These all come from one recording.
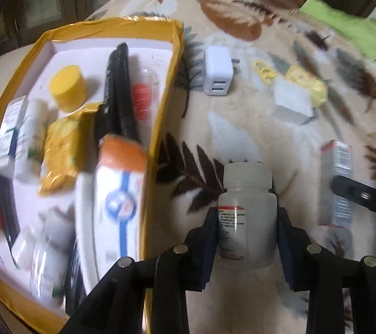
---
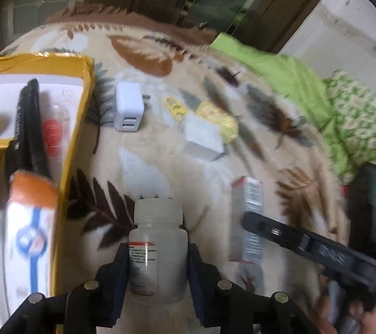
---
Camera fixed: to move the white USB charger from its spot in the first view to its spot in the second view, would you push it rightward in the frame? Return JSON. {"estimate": "no"}
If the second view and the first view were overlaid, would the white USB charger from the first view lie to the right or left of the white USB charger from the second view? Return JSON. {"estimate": "right"}
